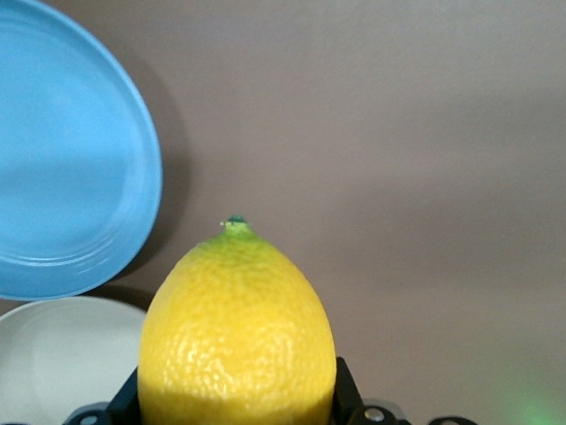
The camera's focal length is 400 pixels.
**Question:** is the camera less than 0.5 m away from the beige-pink plate near <35, 369>
**Answer:** Yes.

**Question:** Between point <394, 21> and the lemon near <236, 349>, which is further from where the shot was taken?
**Answer:** Point <394, 21>.

**Question:** Tell me which of point <436, 45> and point <123, 292> is more distant from the lens.
**Answer:** Point <123, 292>.

**Question:** Depth of point <358, 259> from the viewer?
**Answer:** About 0.309 m.

**Question:** Does point <321, 180> lie beyond 0.1 m of the camera?
**Answer:** Yes.

**Question:** depth of point <361, 38>
**Answer:** About 0.257 m.

**Question:** the camera and point <86, 196> more than 0.11 m apart?
**Answer:** Yes.

